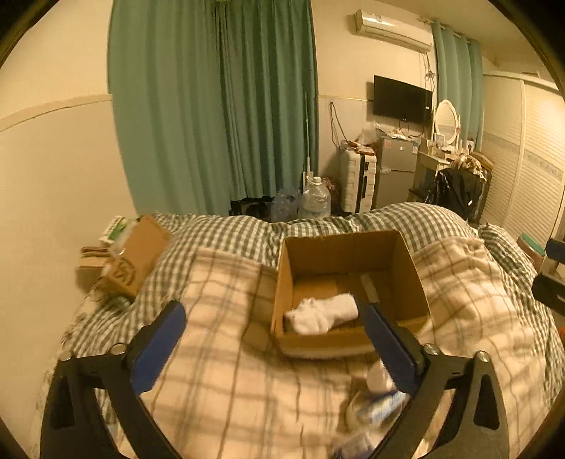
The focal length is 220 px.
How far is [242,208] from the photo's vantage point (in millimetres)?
2262

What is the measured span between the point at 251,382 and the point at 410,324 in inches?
8.72

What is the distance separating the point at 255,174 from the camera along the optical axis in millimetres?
2328

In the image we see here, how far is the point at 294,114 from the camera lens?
195.7 cm

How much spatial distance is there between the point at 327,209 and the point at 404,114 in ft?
4.660

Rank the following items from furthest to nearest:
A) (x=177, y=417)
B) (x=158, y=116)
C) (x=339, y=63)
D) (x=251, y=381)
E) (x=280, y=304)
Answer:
(x=339, y=63)
(x=158, y=116)
(x=280, y=304)
(x=251, y=381)
(x=177, y=417)

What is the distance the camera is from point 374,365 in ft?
0.849

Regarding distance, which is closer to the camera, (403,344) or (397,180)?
(403,344)

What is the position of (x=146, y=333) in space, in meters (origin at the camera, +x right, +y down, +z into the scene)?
(-0.053, 0.038, 0.073)

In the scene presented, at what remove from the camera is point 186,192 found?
4.091 feet

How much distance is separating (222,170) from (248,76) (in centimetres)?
103.7

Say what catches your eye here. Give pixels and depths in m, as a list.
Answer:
- sock (323, 314): 0.331 m
- cardboard box (348, 247): 0.394 m

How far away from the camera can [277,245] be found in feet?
1.685

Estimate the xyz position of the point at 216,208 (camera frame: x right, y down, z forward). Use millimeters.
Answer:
(-498, -284, 1828)

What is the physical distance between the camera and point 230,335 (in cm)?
31.3

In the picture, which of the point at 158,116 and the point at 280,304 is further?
the point at 158,116

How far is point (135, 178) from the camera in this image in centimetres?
77.7

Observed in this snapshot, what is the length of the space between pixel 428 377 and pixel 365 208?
2090 millimetres
